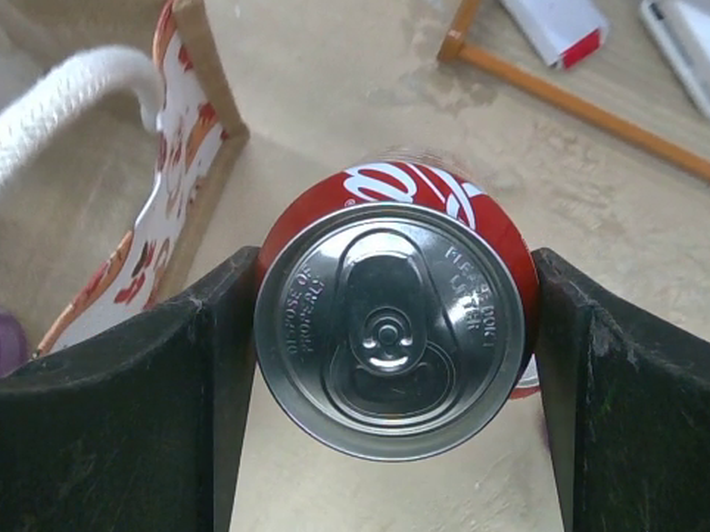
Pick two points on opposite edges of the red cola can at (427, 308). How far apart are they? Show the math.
Real size ≈ 5.8 cm
Edges: (259, 301), (537, 313)
Apparent size = √((537 - 259)² + (313 - 301)²) = 278 px
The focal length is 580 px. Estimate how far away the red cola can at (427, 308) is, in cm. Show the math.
Depth = focal length × real size / apparent size = 580 × 5.8 / 278 = 12.1 cm
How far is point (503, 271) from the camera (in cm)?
11.7
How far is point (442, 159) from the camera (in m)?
0.387
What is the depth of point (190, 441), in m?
0.089
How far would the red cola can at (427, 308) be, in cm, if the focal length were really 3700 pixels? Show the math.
Depth = focal length × real size / apparent size = 3700 × 5.8 / 278 = 77.2 cm
